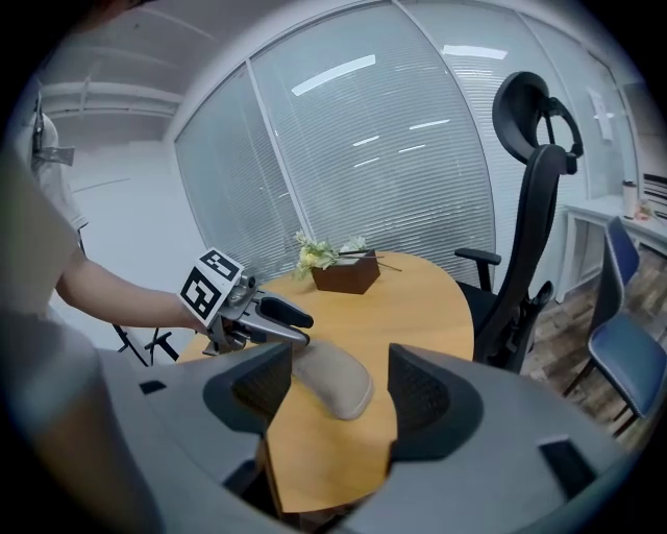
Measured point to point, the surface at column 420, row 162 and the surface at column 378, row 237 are 0.458 m apart.
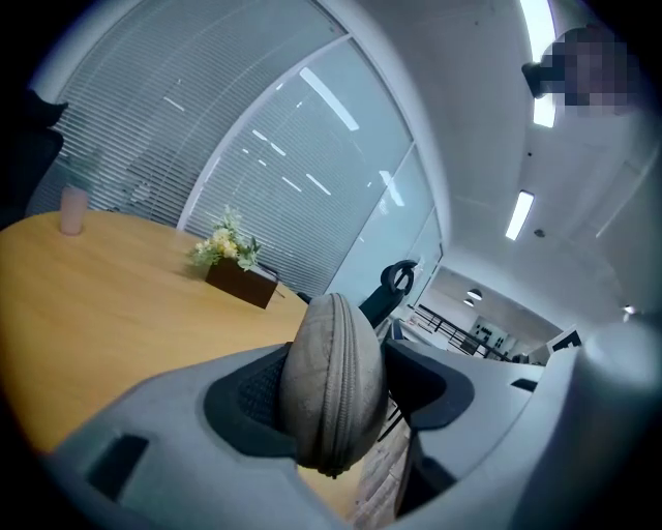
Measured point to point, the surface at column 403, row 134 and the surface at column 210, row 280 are 1.772 m apart.
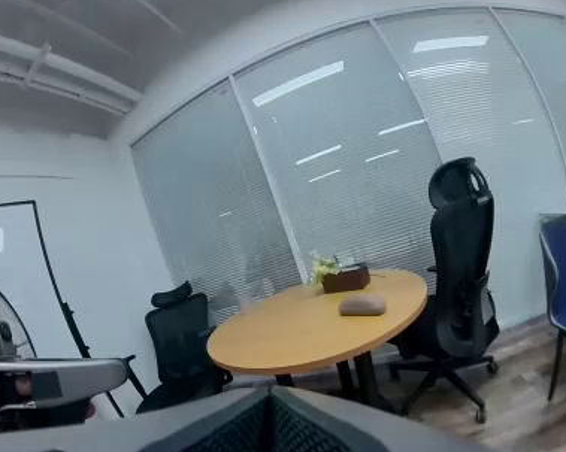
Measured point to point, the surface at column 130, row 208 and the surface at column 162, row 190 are 0.386 m apart.
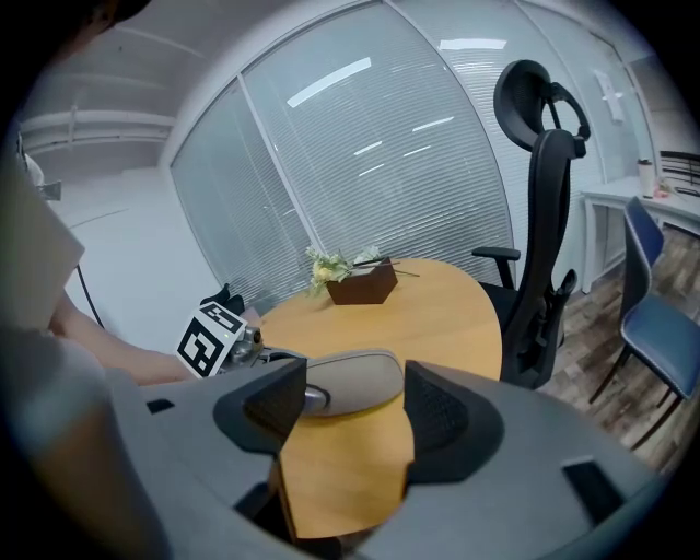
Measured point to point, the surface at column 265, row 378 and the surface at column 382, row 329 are 0.319 m apart.
